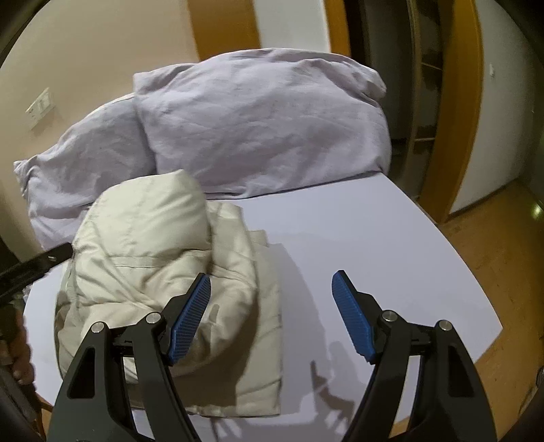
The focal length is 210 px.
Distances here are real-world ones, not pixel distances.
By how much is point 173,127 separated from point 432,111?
133.0 cm

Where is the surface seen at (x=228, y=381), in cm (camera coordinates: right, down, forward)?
(-4.3, 16.0, 16.3)

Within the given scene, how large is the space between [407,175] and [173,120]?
4.230 feet

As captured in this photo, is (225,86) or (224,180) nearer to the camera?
(225,86)

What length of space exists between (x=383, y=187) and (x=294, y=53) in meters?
0.371

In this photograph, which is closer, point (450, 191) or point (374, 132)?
point (374, 132)

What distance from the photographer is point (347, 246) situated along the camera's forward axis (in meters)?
0.322

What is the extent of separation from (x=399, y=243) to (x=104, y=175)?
656mm

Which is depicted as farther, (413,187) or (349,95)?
(413,187)

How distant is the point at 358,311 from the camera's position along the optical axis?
78 mm

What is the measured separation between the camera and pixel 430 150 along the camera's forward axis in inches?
40.01

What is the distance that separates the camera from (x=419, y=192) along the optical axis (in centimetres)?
121.2

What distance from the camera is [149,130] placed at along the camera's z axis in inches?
15.29

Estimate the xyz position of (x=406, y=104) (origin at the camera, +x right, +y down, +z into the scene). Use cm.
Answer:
(72.2, -62.9, 82.4)

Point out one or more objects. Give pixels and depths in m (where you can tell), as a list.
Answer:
- jacket [163, 272]
- bed [374, 245]: 0.314 m

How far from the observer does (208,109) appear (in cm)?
35.2

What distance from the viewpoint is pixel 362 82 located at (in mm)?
386

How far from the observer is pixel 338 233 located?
0.345 metres
